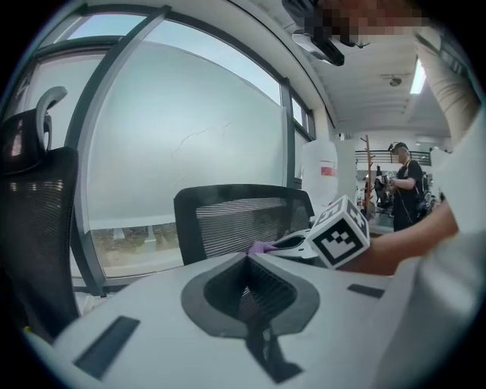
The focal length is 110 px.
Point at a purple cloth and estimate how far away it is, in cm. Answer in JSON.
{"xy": [259, 248], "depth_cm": 24.5}
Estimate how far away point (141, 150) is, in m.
0.472
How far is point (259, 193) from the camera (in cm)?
33.4
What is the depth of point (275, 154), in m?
1.189
